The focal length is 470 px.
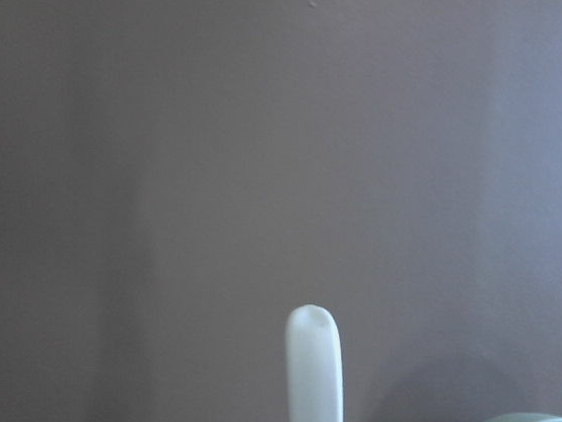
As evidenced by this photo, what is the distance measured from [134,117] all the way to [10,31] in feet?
0.24

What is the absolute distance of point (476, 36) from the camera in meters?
0.33

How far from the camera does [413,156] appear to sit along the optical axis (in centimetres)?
30.4

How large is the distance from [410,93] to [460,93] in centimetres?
3.8

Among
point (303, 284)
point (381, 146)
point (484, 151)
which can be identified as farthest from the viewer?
point (484, 151)

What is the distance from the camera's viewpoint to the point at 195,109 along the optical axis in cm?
26.6

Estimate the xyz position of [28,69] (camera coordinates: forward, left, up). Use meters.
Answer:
(0.244, 0.130, 0.073)

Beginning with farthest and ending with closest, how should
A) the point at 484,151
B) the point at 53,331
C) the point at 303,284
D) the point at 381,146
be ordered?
the point at 484,151 > the point at 381,146 > the point at 303,284 > the point at 53,331

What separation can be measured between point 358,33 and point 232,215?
14.1 centimetres

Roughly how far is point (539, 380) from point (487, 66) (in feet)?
0.72

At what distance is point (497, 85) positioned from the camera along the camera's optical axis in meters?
0.33

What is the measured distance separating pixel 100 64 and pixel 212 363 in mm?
173

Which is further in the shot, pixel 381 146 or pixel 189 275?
pixel 381 146

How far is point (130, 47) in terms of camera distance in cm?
25.9

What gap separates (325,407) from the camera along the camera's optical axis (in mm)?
139

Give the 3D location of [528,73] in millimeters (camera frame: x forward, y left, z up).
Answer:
(337, -176, 98)

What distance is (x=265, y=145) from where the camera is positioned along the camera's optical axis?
0.28 meters

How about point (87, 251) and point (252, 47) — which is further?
point (252, 47)

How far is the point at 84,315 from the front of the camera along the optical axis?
0.795 ft

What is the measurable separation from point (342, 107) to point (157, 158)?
0.12 metres

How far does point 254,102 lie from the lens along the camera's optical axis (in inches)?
10.88

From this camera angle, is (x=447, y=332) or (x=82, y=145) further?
(x=447, y=332)

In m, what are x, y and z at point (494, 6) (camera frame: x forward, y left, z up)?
(0.332, -0.149, 0.143)
